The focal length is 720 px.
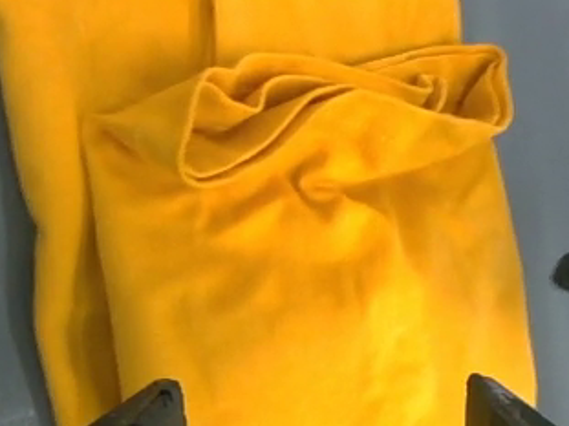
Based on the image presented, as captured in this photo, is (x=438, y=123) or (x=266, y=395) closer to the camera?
(x=266, y=395)

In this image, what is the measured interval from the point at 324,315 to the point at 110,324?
6.3 cm

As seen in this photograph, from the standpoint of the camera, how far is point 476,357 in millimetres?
249

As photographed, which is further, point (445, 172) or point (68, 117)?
point (445, 172)

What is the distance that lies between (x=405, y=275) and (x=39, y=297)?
111 millimetres

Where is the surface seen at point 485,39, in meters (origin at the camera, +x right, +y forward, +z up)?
(0.094, 0.340, 0.080)

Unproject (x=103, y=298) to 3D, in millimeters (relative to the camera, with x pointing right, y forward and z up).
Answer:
(-48, 191, -23)

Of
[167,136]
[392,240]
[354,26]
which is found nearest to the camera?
[167,136]

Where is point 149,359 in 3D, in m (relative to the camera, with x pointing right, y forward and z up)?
(-0.035, 0.186, -0.038)

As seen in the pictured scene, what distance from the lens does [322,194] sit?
0.23 meters

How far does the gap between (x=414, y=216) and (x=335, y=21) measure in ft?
0.23

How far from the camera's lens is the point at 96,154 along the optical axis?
192mm

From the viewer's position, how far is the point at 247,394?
19.8cm

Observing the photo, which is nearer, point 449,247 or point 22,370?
point 22,370

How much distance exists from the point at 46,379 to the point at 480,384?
0.12 m

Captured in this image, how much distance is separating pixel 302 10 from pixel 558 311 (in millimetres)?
220

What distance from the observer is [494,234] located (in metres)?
0.27

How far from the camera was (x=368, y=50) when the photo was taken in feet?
0.84

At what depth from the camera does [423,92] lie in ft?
0.81

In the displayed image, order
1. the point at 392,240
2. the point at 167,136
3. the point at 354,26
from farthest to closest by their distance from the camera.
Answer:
1. the point at 354,26
2. the point at 392,240
3. the point at 167,136

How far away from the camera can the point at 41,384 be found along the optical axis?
195 mm

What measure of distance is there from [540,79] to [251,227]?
222 millimetres

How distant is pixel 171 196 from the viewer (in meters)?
0.20
